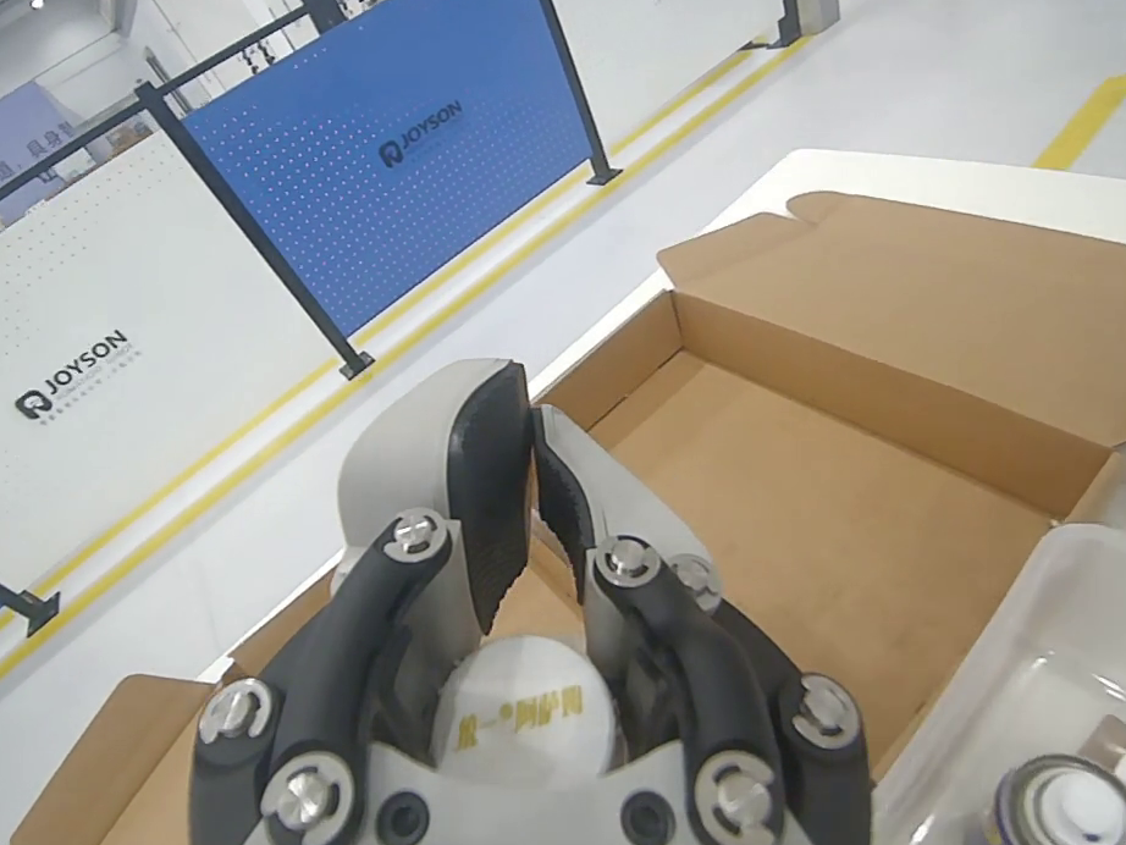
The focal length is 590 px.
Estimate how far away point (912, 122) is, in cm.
196.5
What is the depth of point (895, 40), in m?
2.454
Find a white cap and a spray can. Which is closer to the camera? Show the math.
White cap: pixel (523, 711), depth ≈ 9.0 cm
Spray can: pixel (1060, 837), depth ≈ 16.4 cm
Depths: 9.0 < 16.4
Answer: white cap
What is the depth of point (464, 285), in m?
2.463
